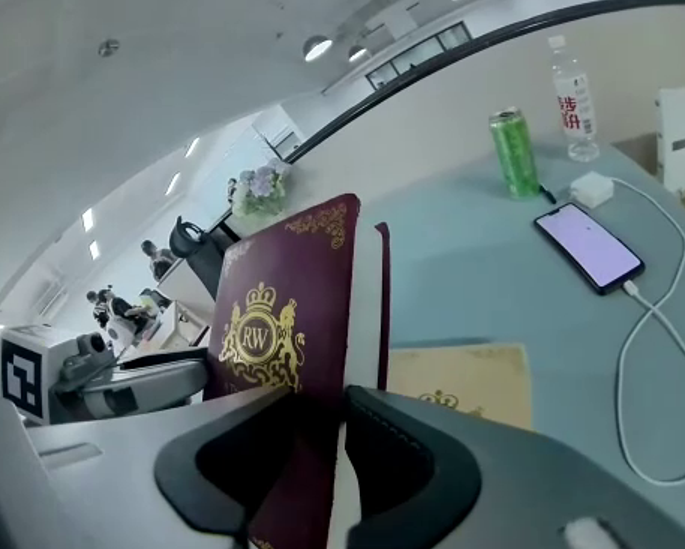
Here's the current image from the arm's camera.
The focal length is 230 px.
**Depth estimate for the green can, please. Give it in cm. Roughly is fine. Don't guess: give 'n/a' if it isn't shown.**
28 cm

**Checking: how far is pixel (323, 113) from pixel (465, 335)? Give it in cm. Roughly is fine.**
693 cm

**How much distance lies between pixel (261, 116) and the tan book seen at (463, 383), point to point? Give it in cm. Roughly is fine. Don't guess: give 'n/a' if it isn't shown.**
614 cm

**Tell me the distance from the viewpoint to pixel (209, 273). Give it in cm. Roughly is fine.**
105 cm

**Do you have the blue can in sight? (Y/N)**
N

